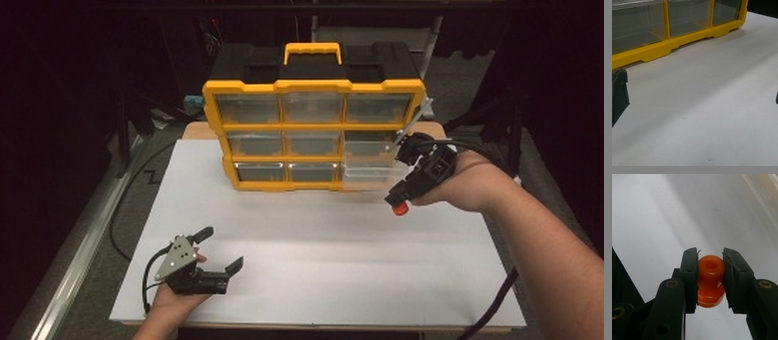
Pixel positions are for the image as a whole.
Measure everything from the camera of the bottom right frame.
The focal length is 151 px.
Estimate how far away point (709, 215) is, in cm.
29.4
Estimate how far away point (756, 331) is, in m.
0.07
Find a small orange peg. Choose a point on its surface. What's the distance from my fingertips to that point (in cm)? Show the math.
Where the fingertips would meet: pixel (710, 265), depth ≈ 11.2 cm
Small orange peg: pixel (711, 279), depth ≈ 9.2 cm
Forward = object depth - fingertip depth = 9.2 - 11.2 = -2.0 cm
Right of the fingertips ≈ -0.1 cm
Down from the fingertips ≈ 0.7 cm
Straight-line distance = sqrt(forward^2 + right^2 + down^2) = sqrt((-2.0)^2 + (-0.1)^2 + 0.7^2) = 2.1 cm
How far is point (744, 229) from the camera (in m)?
0.29
